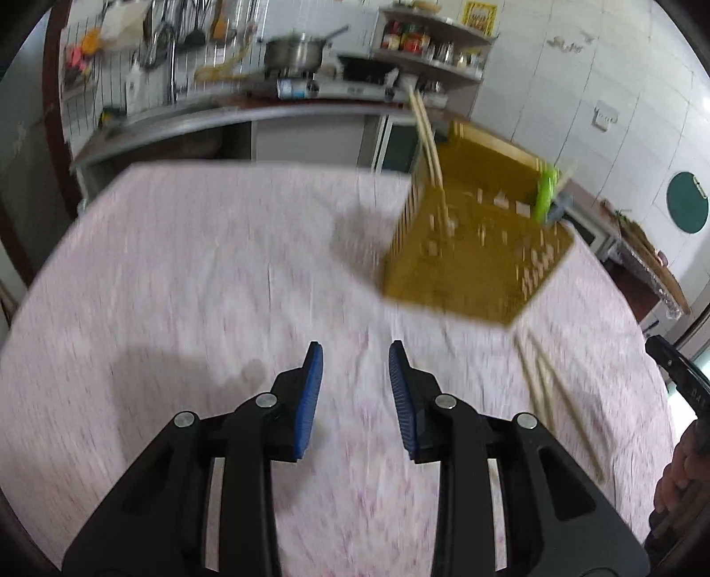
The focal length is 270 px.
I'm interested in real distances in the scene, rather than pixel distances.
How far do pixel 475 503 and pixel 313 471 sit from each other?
14.4 centimetres

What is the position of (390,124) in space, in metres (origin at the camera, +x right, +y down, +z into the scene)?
(0.163, -0.734, 1.111)

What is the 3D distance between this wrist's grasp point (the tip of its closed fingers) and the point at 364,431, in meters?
0.086

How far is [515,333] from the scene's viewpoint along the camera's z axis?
26.8 centimetres

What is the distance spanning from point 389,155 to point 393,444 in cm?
134.8

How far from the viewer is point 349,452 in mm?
164

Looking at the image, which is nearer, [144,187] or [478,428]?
[478,428]

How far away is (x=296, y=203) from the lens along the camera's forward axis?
1.141ft

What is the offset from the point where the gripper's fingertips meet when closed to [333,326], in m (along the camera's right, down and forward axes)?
(-0.018, 0.002, 0.102)

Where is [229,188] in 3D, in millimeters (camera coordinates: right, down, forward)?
(-182, -137, 351)

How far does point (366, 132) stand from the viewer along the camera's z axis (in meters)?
1.138

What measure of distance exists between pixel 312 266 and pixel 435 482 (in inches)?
8.90

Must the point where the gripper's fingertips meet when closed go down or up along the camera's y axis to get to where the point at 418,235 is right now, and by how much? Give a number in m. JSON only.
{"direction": "up", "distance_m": 0.073}

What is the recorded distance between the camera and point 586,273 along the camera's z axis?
407mm

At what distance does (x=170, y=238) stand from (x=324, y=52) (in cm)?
152.8

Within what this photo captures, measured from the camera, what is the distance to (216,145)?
31.01 inches

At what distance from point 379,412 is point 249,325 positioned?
4.95 inches

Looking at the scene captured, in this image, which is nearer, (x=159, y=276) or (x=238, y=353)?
(x=238, y=353)

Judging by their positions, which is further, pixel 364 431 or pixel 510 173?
pixel 510 173

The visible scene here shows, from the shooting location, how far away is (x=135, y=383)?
0.502 ft

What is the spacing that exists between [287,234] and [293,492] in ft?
0.839

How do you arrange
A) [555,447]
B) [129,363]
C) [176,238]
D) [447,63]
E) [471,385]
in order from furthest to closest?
1. [447,63]
2. [176,238]
3. [471,385]
4. [129,363]
5. [555,447]

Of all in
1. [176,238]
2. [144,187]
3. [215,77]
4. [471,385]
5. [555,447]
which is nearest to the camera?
[555,447]

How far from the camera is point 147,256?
237 millimetres

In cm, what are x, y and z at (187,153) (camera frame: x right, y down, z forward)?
(-55.8, -43.3, 71.7)

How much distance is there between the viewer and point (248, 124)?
748mm

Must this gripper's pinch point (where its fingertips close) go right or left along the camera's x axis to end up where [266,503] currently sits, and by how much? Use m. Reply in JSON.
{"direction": "left", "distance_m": 0.019}
